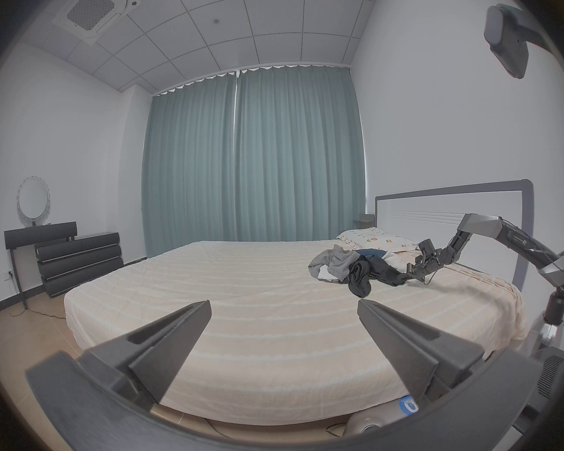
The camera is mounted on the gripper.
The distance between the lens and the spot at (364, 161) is 1.8 m.
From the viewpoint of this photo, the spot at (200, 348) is 0.3 m away.
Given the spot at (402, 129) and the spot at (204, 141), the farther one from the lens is the spot at (204, 141).
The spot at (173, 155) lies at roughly 2.0 m from the camera.
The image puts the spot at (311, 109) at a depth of 1.8 m.
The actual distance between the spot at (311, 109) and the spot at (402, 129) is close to 1.2 m.
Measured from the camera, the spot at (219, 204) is 2.0 m away.
